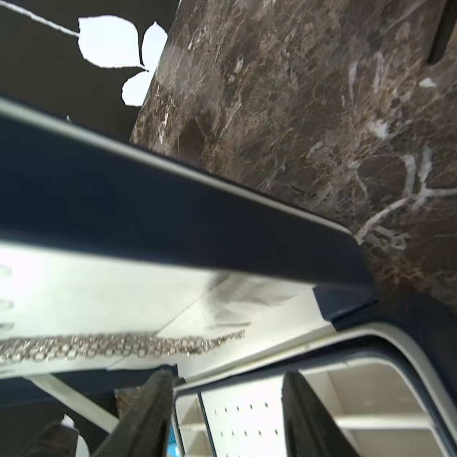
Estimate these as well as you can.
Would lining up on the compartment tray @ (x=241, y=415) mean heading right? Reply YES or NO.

YES.

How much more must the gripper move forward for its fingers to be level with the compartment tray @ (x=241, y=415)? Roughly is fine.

4 cm.

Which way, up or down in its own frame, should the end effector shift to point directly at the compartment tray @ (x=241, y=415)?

Down.

